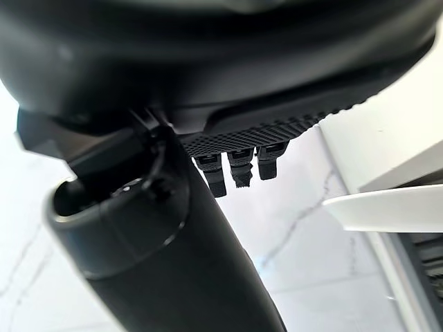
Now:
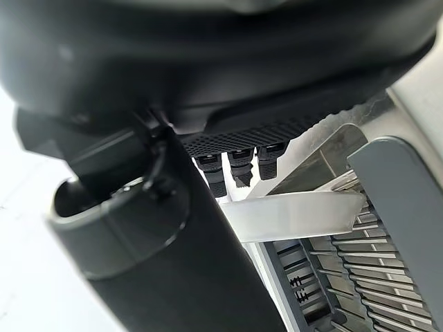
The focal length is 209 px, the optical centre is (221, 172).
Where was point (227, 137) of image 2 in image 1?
on the gripper
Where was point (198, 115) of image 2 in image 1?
on the gripper
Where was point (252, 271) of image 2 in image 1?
on the gripper
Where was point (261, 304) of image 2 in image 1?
on the gripper
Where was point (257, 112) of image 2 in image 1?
on the gripper
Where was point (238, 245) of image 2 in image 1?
on the gripper
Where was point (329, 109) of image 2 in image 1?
on the gripper
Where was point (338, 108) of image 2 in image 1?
on the gripper
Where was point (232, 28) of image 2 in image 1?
on the gripper
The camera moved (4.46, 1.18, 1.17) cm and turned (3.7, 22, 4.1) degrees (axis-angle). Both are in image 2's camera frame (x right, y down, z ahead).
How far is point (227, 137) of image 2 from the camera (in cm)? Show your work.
Match in image 1: it moves with the camera, so can't triangulate
Estimated depth ~ 8.1 cm
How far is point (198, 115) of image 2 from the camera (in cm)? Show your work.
Match in image 1: it moves with the camera, so can't triangulate
Estimated depth ~ 6.4 cm
